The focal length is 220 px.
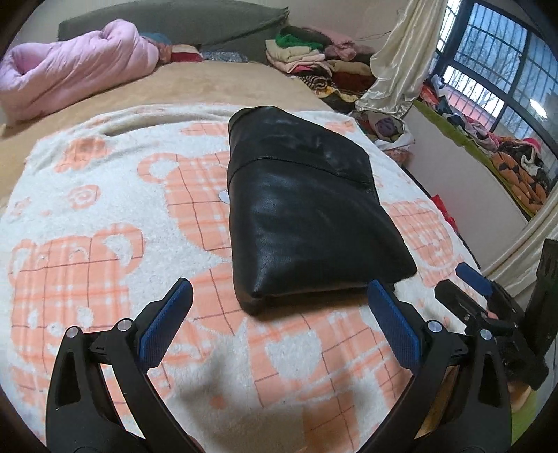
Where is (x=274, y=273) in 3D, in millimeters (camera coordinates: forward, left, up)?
(168, 3, -41)

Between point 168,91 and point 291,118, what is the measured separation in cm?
59.6

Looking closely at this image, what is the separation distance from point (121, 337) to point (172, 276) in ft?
0.539

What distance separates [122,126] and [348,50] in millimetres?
1680

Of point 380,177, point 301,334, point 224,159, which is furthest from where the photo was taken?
point 380,177

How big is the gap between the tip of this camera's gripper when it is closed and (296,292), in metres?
0.058

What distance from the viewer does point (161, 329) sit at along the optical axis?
71 millimetres

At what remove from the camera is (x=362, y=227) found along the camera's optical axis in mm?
212

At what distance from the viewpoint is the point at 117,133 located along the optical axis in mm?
334

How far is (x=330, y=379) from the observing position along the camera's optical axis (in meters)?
0.174

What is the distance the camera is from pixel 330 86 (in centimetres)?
137.1

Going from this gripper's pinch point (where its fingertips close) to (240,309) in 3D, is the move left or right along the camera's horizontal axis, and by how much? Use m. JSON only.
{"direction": "left", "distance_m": 0.039}

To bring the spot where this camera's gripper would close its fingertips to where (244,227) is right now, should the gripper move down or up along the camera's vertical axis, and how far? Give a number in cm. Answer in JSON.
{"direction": "up", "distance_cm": 3.0}

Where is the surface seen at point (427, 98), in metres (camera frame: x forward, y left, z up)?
(1.321, -1.315, 1.096)

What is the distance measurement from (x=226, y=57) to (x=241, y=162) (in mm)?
1644

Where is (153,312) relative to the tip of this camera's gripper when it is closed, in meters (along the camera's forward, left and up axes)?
(-0.056, 0.052, -0.003)

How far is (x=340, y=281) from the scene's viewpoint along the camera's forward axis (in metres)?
0.190

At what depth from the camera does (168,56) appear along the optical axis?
914 millimetres

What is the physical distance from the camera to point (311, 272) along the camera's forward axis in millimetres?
178

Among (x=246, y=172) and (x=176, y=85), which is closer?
(x=246, y=172)

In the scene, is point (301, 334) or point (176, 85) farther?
point (176, 85)

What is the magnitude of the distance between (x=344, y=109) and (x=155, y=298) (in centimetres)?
177.5

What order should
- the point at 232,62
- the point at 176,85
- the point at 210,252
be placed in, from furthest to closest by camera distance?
the point at 232,62
the point at 176,85
the point at 210,252

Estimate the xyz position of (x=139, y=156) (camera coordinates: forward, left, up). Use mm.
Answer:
(313, 246, 116)

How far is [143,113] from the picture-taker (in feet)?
1.211

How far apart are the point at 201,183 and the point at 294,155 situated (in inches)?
5.92
